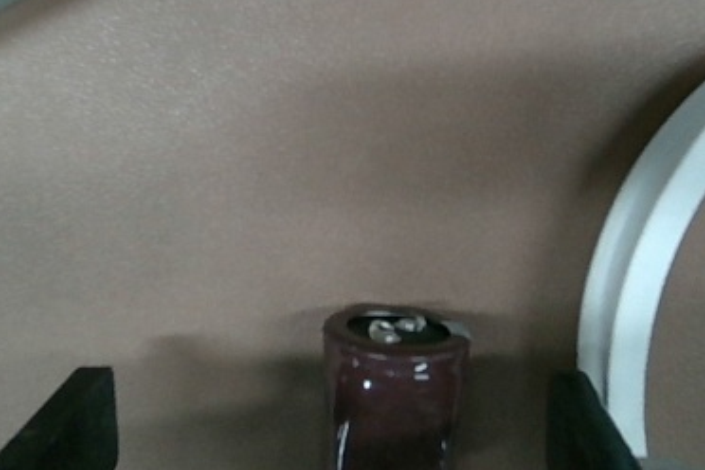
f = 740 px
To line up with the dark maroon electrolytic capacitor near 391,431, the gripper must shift right.
